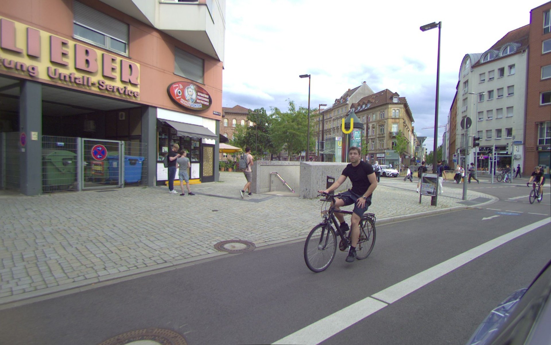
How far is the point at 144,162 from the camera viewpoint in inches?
510

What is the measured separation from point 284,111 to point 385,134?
44.8 metres

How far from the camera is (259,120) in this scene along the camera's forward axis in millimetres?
36949

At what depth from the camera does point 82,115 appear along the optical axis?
52.5 feet

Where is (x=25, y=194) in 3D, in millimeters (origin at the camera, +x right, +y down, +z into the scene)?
(-7696, 768, 8914)

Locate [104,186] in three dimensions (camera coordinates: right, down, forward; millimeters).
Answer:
(-6785, 661, 11517)

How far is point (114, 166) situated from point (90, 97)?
2.93 metres

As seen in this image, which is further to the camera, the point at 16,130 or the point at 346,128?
the point at 346,128

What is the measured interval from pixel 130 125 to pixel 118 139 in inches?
78.9

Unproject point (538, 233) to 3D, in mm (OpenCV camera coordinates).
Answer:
(6247, 1447, 6663)

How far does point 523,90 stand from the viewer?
39732 millimetres

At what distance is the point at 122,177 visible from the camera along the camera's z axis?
11900 mm

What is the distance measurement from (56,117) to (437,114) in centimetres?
2043

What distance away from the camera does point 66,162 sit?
10089 mm

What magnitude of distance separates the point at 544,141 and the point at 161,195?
48.9 metres

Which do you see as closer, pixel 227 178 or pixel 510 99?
pixel 227 178

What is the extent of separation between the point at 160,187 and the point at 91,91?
14.3 ft

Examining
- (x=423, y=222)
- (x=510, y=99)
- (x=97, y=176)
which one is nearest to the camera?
(x=423, y=222)

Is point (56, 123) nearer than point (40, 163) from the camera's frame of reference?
No

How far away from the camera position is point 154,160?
13.1 metres

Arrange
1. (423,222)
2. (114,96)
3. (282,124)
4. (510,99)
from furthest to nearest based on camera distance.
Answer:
1. (510,99)
2. (282,124)
3. (114,96)
4. (423,222)

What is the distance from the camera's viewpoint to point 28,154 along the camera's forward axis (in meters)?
9.02

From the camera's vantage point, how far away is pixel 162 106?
13.5 m
